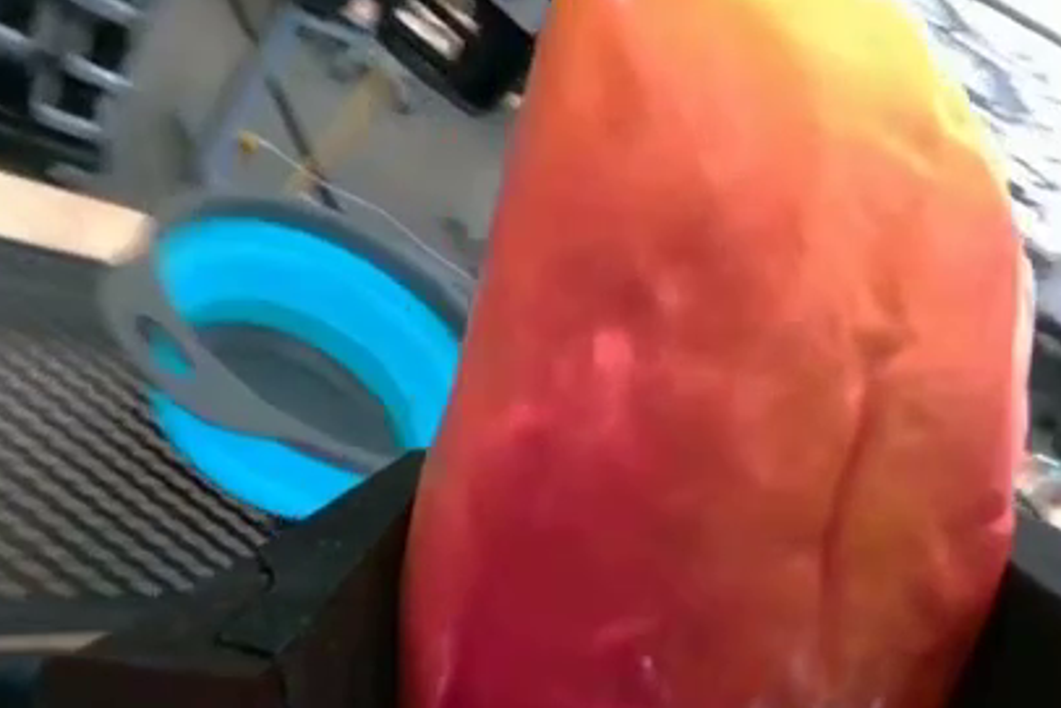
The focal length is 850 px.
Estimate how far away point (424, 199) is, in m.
3.403
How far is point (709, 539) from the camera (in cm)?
6.7
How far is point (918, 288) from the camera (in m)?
0.068
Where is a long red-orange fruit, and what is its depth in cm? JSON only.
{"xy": [712, 518], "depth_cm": 6.7}
